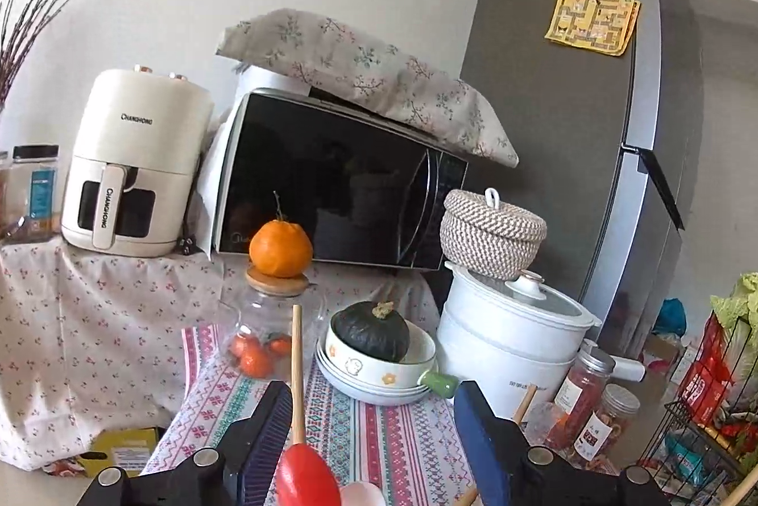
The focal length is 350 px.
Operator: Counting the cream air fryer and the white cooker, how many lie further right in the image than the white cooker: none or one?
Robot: none
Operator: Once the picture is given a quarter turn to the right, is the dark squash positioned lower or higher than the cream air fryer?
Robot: lower
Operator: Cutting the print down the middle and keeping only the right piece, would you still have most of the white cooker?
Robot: yes
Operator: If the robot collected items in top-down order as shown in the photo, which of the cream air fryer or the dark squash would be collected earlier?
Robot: the cream air fryer
